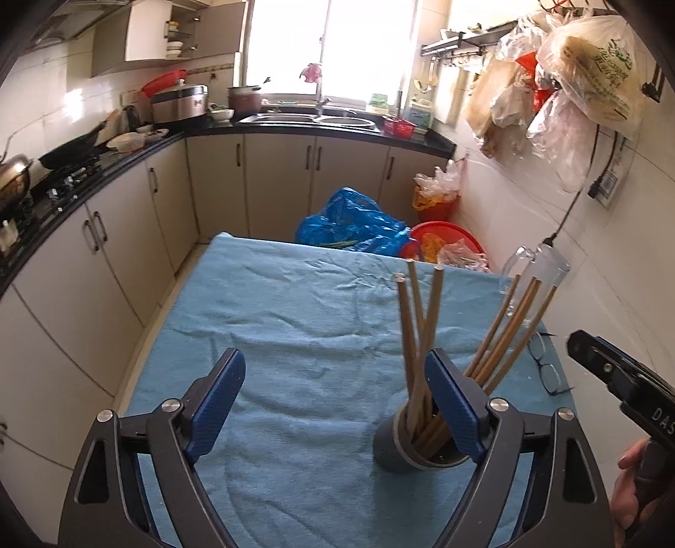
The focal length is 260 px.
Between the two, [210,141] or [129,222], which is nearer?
[129,222]

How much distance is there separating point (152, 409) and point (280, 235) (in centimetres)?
136.1

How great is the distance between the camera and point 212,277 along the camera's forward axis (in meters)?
0.40

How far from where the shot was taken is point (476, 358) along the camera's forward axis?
0.20 m

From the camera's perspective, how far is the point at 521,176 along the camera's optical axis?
63.4 cm

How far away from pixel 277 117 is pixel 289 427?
1.56 meters

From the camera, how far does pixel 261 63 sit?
1.25 m

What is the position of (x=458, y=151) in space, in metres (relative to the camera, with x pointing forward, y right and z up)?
(1.066, 0.607, 0.645)

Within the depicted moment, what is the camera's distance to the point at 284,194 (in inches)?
52.18

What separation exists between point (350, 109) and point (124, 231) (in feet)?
4.80

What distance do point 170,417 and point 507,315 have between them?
0.54 metres

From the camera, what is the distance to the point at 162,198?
101.6 cm

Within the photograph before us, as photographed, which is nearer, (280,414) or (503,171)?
(280,414)

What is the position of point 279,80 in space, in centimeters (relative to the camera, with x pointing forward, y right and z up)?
(136.0, -38.3, 137.7)

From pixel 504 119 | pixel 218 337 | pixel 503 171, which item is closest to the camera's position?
pixel 218 337

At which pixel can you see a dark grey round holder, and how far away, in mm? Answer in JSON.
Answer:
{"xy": [394, 453], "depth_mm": 193}

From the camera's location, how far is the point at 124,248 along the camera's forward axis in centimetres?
79.4

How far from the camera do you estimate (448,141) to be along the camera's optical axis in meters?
1.16

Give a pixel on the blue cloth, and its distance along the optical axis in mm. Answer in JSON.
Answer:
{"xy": [295, 329], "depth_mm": 351}
